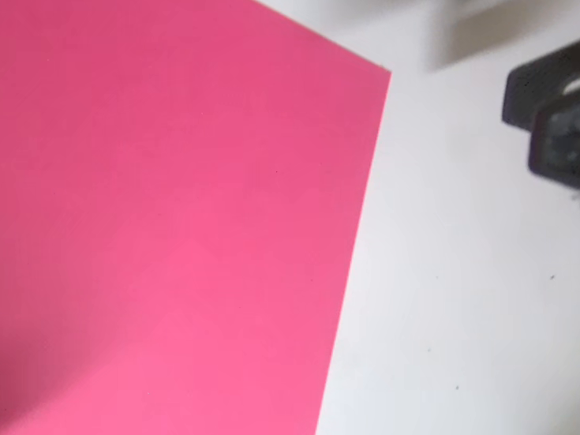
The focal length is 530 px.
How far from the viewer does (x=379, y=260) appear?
0.196 meters

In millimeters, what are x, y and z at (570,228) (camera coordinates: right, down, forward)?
(139, 9, 317)

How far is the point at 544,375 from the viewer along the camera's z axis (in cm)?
33.1

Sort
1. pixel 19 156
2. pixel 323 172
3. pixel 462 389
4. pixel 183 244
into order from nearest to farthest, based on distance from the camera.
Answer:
pixel 19 156
pixel 183 244
pixel 323 172
pixel 462 389

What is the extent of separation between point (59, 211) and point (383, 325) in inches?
5.25

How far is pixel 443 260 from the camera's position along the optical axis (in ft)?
0.749

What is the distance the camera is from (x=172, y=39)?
0.407ft

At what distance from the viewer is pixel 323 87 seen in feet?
0.534

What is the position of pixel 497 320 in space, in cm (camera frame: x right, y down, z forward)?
(9.4, 4.8, 27.4)

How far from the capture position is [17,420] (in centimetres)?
10.4

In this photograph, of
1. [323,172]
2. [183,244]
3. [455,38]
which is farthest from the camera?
[455,38]

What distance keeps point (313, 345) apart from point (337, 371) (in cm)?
1.8

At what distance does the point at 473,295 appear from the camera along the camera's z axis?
0.252 meters

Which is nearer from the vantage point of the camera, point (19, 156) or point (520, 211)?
point (19, 156)

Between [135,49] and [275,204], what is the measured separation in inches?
2.25

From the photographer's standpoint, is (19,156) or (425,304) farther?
(425,304)

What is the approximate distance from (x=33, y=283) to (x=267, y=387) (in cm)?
8.4

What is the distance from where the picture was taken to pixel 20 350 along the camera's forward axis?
103mm

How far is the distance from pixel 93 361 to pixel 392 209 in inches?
4.64

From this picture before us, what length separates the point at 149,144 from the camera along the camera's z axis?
0.122 m

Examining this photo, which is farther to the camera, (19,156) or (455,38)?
(455,38)

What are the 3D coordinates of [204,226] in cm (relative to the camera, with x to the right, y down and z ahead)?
(-2.2, 0.2, 13.7)

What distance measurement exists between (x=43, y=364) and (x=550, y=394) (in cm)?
31.8
